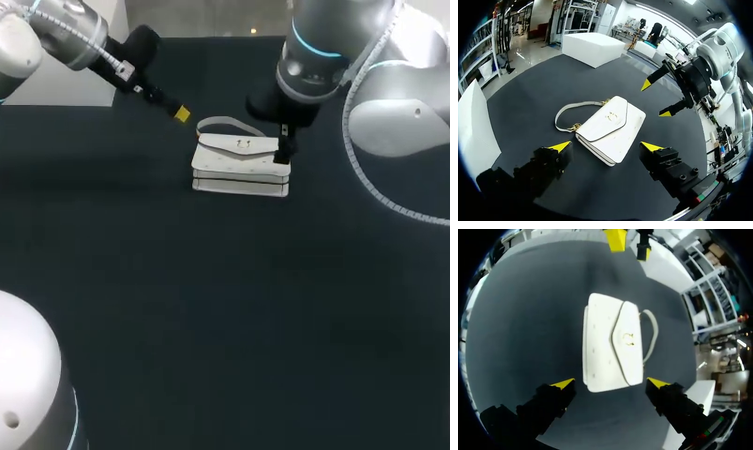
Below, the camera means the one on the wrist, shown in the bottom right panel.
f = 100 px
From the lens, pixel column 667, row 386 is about 73 millimetres away.
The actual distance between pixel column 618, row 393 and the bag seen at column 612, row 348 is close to 132 millimetres.
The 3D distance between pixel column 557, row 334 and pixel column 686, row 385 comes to 575 millimetres.
